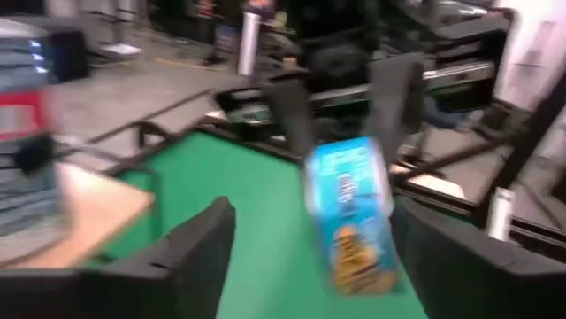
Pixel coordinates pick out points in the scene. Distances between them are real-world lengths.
need distance the spot at [446, 209] to the spot at [470, 292]
=> 69.5 centimetres
need distance the spot at [316, 61] to the spot at [55, 52]
=> 378.9 centimetres
need distance the spot at [16, 167] to the spot at [155, 112]
=> 297.4 centimetres
I need to know which is nearer the camera, the spot at [33, 116] or the spot at [55, 52].
=> The spot at [33, 116]
In this picture, how far from the camera is the spot at [316, 61]?
=> 19.6 centimetres
Say the depth of the spot at [470, 292].
=> 6.6 centimetres
How far away does the spot at [446, 209] sit from the point where this was shot?
=> 66.9 centimetres
How far away from the viewer does the spot at [16, 167] sit?
=> 18.5 centimetres
